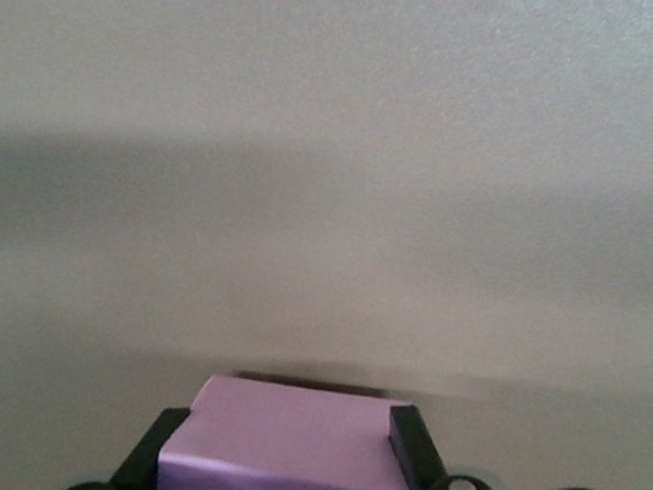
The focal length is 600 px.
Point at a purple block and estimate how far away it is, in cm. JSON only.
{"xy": [284, 487], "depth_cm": 12.3}
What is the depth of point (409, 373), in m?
0.184
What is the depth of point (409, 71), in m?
0.165
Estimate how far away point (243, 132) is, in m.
0.171
